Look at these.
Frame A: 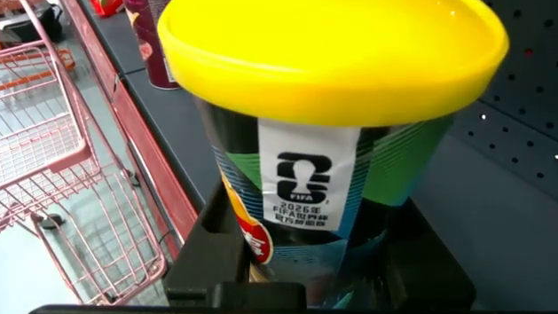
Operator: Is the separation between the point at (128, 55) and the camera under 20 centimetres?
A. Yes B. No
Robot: B.
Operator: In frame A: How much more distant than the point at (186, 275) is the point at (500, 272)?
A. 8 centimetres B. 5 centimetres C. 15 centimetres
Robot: C.
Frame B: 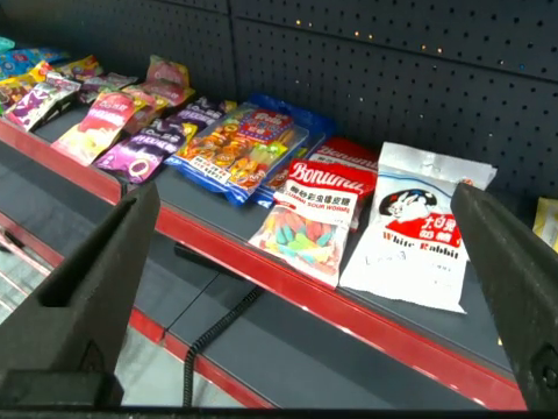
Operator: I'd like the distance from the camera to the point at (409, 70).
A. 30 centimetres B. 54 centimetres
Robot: B.
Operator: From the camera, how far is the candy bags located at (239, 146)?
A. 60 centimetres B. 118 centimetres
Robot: A.
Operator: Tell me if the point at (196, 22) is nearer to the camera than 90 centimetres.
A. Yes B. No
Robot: A.
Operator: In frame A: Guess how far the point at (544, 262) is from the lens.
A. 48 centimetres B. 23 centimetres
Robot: B.
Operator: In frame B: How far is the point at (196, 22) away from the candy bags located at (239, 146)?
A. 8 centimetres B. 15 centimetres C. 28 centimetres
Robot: C.
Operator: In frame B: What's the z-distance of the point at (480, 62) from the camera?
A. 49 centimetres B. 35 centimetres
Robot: A.
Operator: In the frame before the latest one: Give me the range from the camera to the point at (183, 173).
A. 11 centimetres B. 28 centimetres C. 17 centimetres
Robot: B.
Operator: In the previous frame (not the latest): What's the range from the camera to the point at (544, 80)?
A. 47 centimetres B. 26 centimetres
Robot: B.
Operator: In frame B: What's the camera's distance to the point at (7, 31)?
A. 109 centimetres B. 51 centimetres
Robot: A.
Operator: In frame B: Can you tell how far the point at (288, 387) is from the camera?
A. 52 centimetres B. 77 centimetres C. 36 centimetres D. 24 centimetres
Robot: B.
